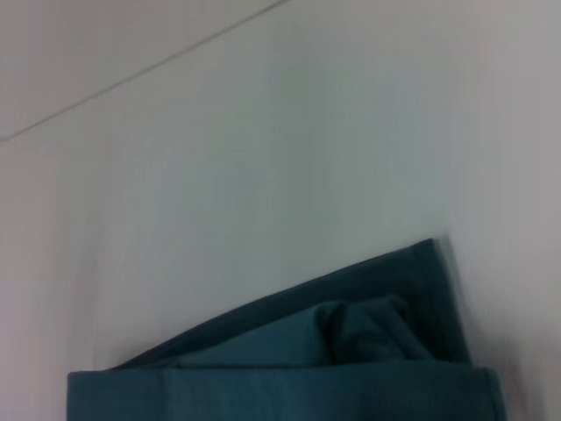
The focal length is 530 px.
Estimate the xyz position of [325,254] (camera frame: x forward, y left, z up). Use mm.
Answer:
(273, -21, -22)

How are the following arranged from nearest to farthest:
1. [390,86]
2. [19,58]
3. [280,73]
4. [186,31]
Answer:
[390,86]
[280,73]
[186,31]
[19,58]

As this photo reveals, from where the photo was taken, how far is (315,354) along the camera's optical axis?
0.226 metres

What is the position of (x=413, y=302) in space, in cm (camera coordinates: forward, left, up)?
(23.5, -5.6, -3.9)

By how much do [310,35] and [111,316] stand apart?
23.1 cm

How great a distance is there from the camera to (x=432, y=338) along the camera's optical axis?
0.226m

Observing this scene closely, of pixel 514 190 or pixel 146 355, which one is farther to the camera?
pixel 146 355

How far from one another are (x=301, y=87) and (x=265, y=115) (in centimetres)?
2.9

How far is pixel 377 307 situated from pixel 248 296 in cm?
9.4

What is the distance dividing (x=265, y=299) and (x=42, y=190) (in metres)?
0.288

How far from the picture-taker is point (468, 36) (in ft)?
0.824

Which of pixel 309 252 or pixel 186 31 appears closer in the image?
pixel 309 252

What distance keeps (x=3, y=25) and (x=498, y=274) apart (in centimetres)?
62.9

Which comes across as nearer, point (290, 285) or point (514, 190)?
point (514, 190)

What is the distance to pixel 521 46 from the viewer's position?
23.4 centimetres

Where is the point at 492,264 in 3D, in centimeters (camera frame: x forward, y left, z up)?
(22.1, -8.5, -2.1)

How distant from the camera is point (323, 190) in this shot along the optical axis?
11.17 inches

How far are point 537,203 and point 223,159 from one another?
19.0 cm

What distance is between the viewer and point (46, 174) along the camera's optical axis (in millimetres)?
480

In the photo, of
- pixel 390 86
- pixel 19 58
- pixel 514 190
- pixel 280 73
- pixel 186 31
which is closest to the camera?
pixel 514 190

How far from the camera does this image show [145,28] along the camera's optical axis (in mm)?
430

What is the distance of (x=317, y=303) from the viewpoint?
267 millimetres

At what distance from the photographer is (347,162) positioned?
27.8 cm
